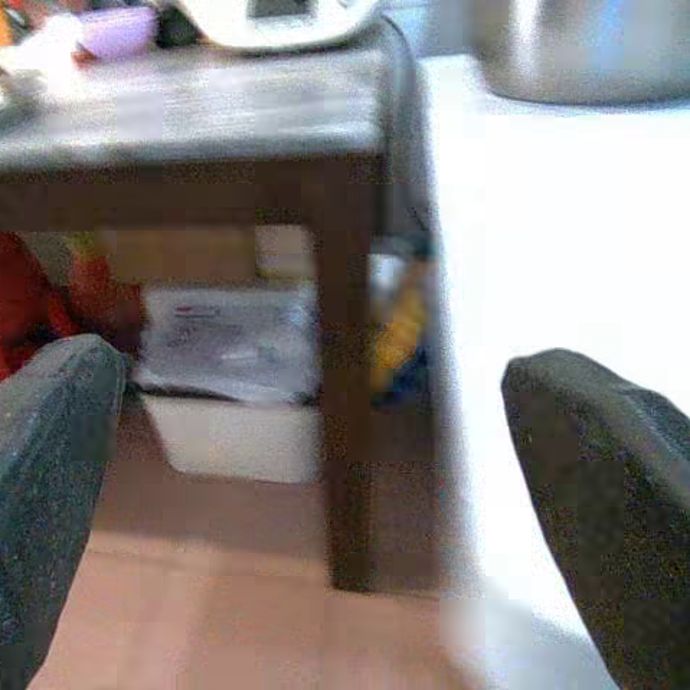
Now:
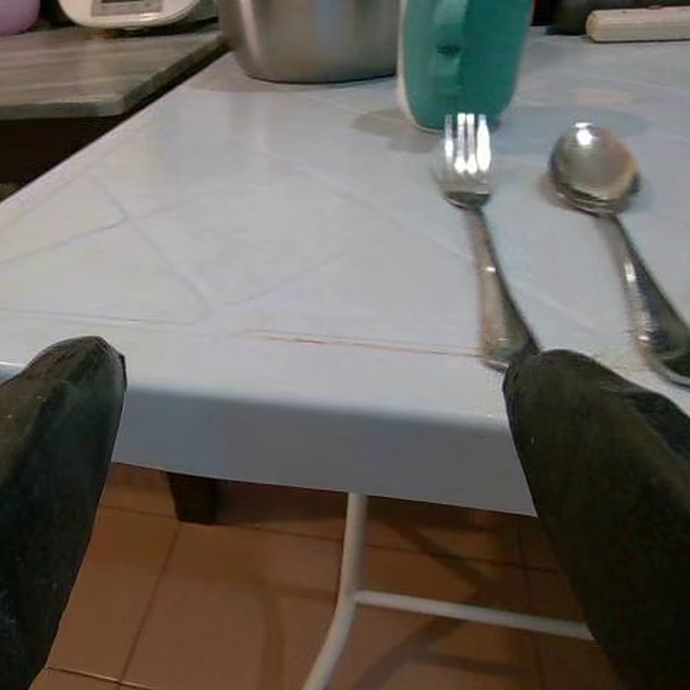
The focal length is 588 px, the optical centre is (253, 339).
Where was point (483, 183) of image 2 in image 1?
out of view
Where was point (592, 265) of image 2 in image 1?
out of view
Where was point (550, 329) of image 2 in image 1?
out of view
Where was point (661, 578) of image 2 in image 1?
on the gripper
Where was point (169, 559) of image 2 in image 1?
[328, 637]
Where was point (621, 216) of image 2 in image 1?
out of view
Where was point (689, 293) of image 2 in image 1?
out of view
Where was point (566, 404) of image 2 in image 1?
on the gripper
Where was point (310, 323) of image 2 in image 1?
out of view
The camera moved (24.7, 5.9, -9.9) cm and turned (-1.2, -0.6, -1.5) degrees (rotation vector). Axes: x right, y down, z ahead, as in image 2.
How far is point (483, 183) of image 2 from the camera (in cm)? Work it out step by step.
In image 1: out of view, so can't triangulate
Depth ≈ 29.6 cm
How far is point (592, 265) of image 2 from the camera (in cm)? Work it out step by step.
In image 1: out of view, so can't triangulate
Depth ≈ 23.3 cm
